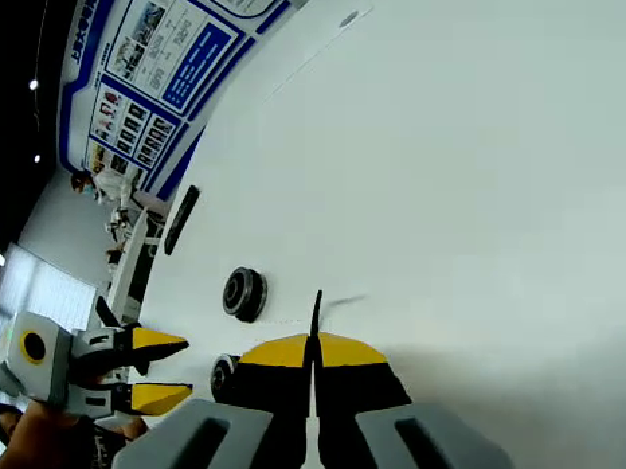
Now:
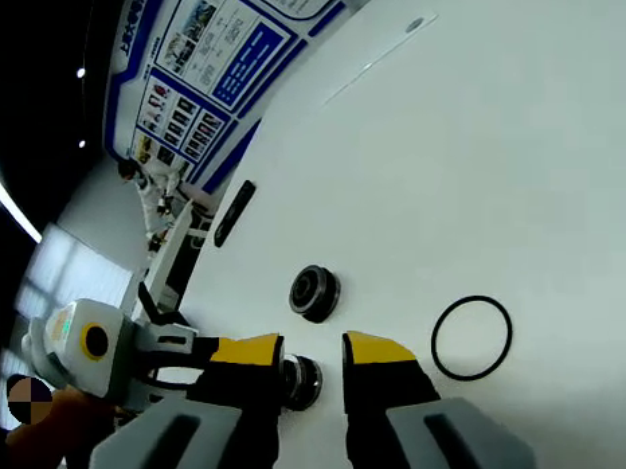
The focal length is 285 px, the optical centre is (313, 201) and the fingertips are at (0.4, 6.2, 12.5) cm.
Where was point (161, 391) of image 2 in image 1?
[96, 393]
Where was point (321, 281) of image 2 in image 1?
[248, 282]
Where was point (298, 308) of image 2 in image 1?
[229, 309]
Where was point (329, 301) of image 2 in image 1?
[257, 301]
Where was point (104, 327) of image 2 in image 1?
[39, 333]
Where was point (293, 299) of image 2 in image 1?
[225, 300]
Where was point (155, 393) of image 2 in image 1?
[89, 395]
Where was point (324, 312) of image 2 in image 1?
[253, 312]
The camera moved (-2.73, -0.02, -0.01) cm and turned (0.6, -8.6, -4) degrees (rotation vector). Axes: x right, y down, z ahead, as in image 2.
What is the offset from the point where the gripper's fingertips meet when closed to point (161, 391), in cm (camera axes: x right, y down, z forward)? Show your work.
Same point in image 1: (96, 393)
Lens distortion: too large to triangulate
Estimated depth ≈ 15.7 cm
Right of the camera ≈ -11.5 cm
Down from the camera ≈ 14.5 cm
Offset = (right, down, depth) − fingertips = (-11.5, 14.5, 15.7) − (0.4, 6.2, 12.5) = (-11.9, 8.3, 3.2) cm
Would closing now pinch that exact spot? no
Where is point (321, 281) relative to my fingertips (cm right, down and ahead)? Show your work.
Same point in image 1: (248, 282)
Lens distortion: too large to triangulate
Estimated depth ≈ 20.4 cm
Right of the camera ≈ 0.6 cm
Down from the camera ≈ 5.9 cm
Offset = (right, down, depth) − fingertips = (0.6, 5.9, 20.4) − (0.4, 6.2, 12.5) = (0.2, -0.3, 7.9) cm
Would closing now pinch that exact spot? no
